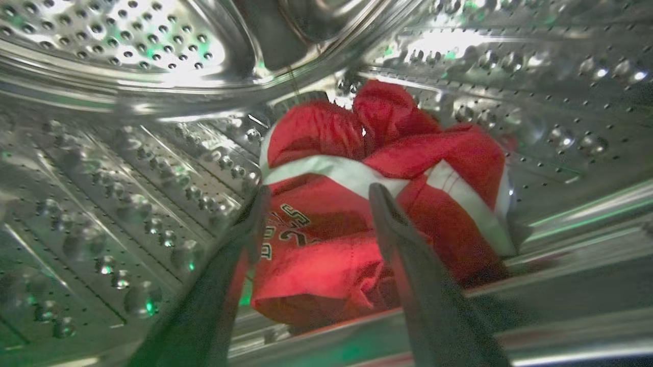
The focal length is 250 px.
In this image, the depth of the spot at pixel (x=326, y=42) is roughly 0.304 metres.
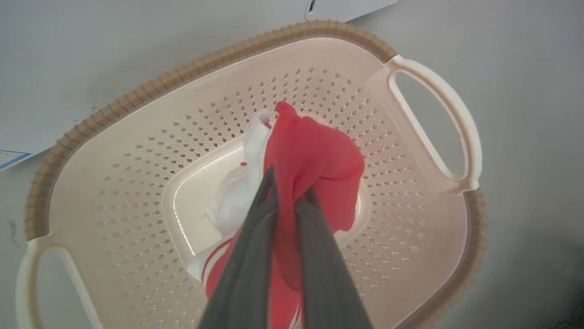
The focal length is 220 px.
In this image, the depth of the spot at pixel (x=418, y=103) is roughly 0.336 metres.
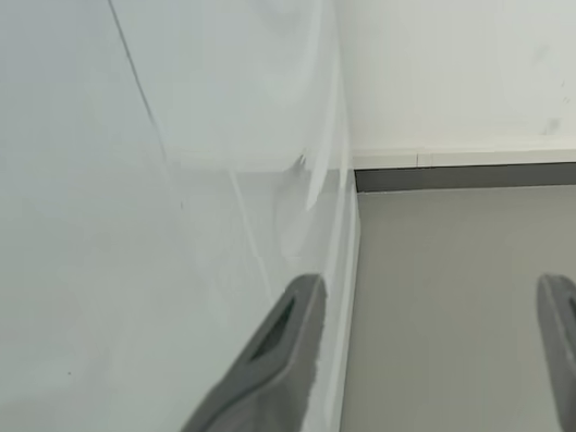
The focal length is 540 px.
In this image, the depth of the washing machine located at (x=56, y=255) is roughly 0.241 metres.
